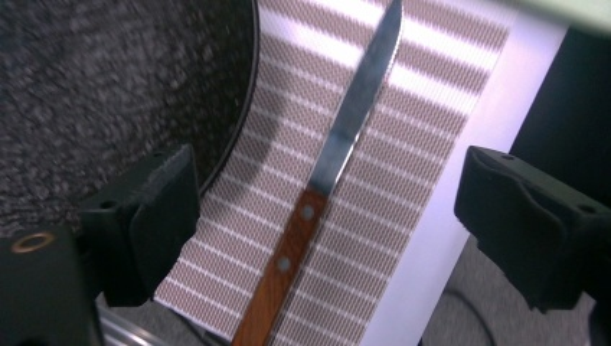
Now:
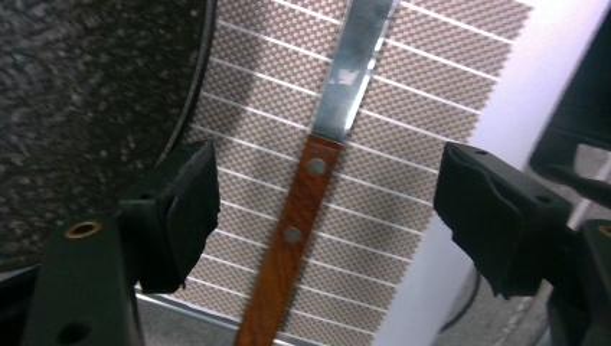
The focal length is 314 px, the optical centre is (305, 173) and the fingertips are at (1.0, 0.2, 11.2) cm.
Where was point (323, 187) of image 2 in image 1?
[311, 229]
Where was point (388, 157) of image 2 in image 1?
[365, 215]
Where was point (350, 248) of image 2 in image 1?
[331, 285]
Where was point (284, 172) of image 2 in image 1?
[283, 217]
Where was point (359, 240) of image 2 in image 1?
[339, 279]
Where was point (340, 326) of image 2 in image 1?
out of view
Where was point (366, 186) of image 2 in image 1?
[346, 236]
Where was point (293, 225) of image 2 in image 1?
[285, 256]
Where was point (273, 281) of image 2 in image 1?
[264, 303]
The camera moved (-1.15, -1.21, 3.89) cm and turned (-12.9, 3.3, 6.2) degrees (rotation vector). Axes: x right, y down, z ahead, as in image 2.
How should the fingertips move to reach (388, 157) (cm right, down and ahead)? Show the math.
Match in image 1: (365, 215)
Lens distortion: small
Without the rotation = (365, 215) rotated by (12.9, -3.3, -6.2) degrees = (347, 138)
Parallax in x = 347 - 388 = -41 px
Pixels from centre = 347 - 305 = 42 px
Depth = (focal length * move right - pixels from centre * move ahead) / parallax = (314 * (-1.15) - 42 * 3.89) / (-41) = (-361.1 - 163.38) / (-41) = -524.48 / (-41) = 12.8 cm
Right of the camera = (x - centre x) * depth / focal length = (388 - 305) * 12.8 / 314 = 3.4 cm
Down from the camera = (y - centre y) * depth / focal length = (157 - 173) * 12.8 / 314 = -0.7 cm
Offset = (right, down, depth) - fingertips = (3.4, -0.7, 12.8) - (1.0, 0.2, 11.2) = (2.4, -0.9, 1.6) cm
If I closed now, would that point be between the fingertips? no
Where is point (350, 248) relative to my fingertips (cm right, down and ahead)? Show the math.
Match in image 1: (331, 285)
Lens distortion: small
Without the rotation = (331, 285) rotated by (12.9, -3.3, -6.2) degrees = (320, 208)
Parallax in y = 208 - 248 = -40 px
Pixels from centre = 208 - 173 = 35 px
Depth = (focal length * move down - pixels from centre * move ahead) / parallax = (314 * (-1.21) - 35 * 3.89) / (-40) = (-379.94 - 136.15) / (-40) = -516.09 / (-40) = 12.9 cm
Right of the camera = (x - centre x) * depth / focal length = (350 - 305) * 12.9 / 314 = 1.8 cm
Down from the camera = (y - centre y) * depth / focal length = (248 - 173) * 12.9 / 314 = 3.1 cm
Offset = (right, down, depth) - fingertips = (1.8, 3.1, 12.9) - (1.0, 0.2, 11.2) = (0.8, 2.9, 1.7) cm
If I closed now, would that point be between the fingertips? no
